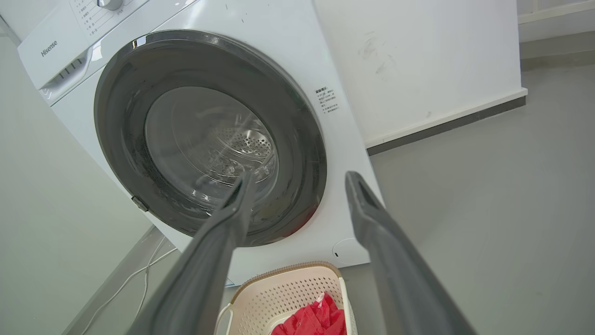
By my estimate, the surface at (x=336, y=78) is 38.9cm from the camera.
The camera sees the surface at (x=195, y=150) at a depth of 55.8cm.
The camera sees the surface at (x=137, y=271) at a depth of 118.2cm.
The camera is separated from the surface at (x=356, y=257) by 62.3cm.
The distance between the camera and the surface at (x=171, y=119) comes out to 49.9cm.
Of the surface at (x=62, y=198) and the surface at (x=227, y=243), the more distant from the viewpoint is the surface at (x=62, y=198).
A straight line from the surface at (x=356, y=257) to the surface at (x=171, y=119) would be 57.4cm long.
